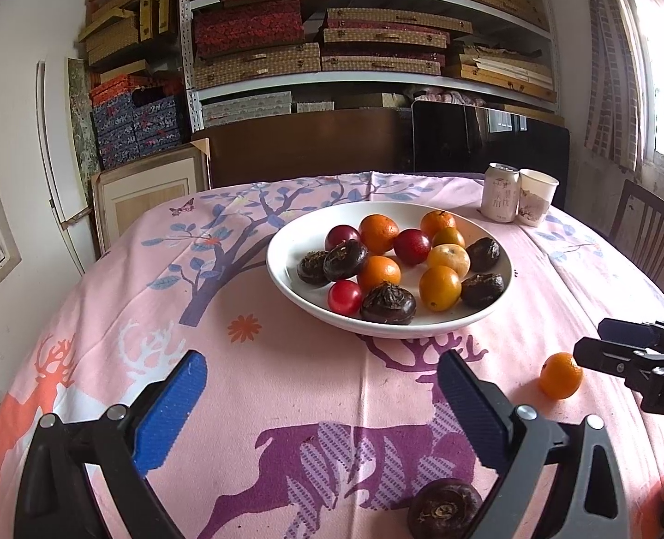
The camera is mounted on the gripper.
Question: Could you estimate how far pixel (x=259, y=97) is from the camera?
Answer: ~1.022 m.

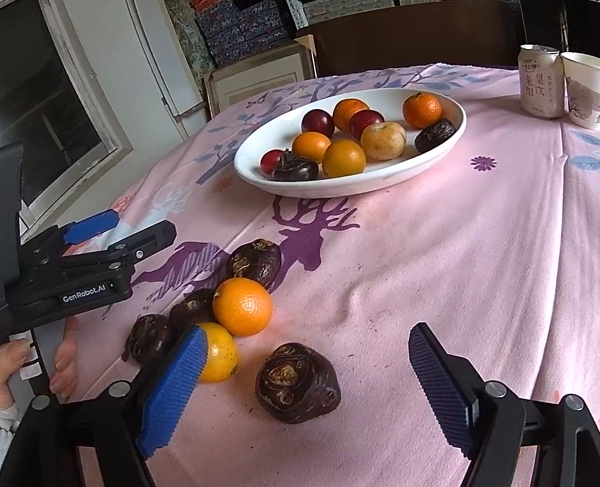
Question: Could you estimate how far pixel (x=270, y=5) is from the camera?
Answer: ~1.122 m.

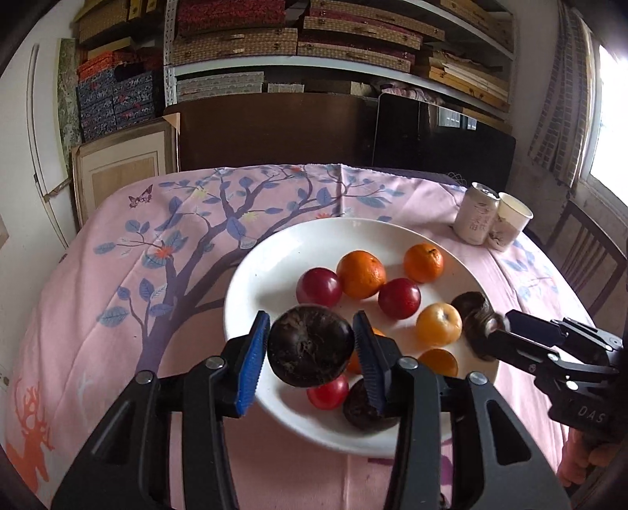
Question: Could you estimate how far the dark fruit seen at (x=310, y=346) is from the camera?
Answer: ~0.103 m.

